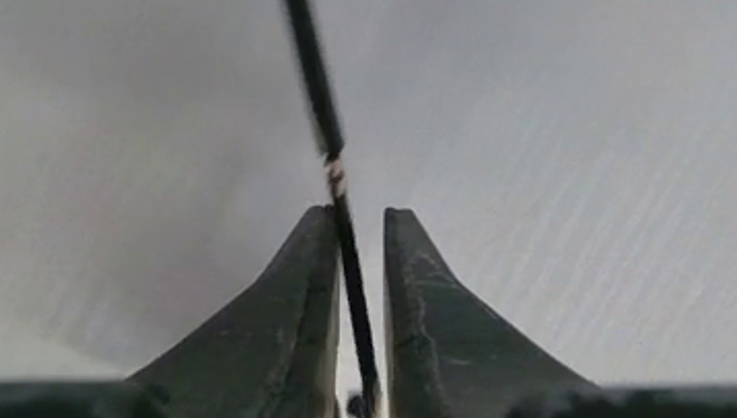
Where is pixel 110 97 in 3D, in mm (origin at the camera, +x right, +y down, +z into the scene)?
(-51, -22, 173)

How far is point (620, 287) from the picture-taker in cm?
18.4

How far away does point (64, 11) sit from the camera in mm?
169

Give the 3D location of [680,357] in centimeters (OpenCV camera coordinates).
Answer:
(6.5, 3.1, 18.8)

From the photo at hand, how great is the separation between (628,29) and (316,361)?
111 mm

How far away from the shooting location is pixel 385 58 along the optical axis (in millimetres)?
172

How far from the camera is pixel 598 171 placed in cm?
17.8

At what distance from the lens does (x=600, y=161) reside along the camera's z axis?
6.98 inches

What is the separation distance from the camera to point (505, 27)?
0.17 metres

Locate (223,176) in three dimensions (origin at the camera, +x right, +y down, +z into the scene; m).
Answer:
(-0.029, -0.007, 0.178)

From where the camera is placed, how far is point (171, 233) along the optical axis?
0.18m

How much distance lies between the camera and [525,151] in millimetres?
177

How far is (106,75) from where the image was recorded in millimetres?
172

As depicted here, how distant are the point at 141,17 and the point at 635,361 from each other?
123 mm

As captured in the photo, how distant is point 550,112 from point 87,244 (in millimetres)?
97

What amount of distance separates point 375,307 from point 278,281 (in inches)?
3.03
